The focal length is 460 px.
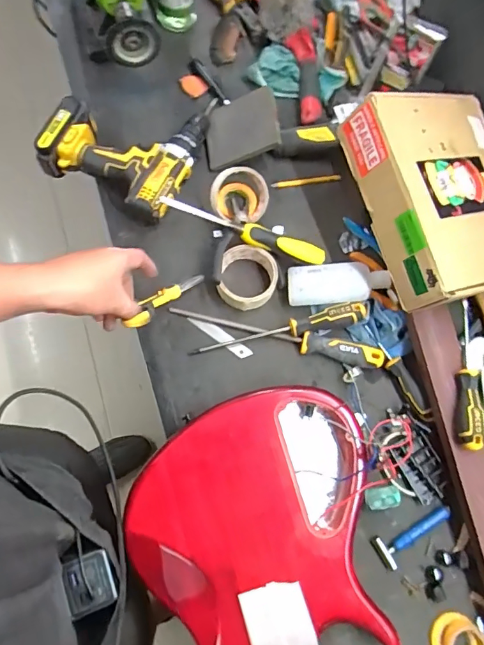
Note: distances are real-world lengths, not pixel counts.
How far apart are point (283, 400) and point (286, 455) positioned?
6.9 cm

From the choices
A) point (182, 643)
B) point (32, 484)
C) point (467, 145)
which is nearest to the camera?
point (32, 484)

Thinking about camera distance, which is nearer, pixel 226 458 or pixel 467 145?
pixel 226 458

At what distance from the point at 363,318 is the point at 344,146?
238 millimetres

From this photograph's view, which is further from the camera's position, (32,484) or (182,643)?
(182,643)

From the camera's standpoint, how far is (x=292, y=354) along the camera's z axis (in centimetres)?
67.1

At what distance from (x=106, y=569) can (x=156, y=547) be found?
109 mm

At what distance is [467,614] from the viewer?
0.588 m

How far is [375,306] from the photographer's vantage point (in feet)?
2.176

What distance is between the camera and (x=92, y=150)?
0.689m

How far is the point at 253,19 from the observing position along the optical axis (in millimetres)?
830

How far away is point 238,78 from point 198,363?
50.4 cm

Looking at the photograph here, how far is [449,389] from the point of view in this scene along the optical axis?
1.984ft

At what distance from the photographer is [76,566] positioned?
0.439 meters

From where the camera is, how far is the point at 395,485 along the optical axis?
24.08 inches

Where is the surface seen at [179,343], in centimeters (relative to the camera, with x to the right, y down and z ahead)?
(-9.1, 3.1, 66.9)

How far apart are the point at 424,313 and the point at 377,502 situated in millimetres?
256

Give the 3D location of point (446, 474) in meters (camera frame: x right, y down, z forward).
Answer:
(0.271, 0.202, 0.614)

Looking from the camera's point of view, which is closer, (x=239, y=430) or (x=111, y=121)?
(x=239, y=430)

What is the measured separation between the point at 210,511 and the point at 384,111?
0.526 m

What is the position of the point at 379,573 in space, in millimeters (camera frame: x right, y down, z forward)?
(179, 327, 601)

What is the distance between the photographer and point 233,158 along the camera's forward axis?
0.720m

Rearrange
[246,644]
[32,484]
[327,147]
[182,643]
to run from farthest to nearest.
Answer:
[182,643]
[327,147]
[246,644]
[32,484]
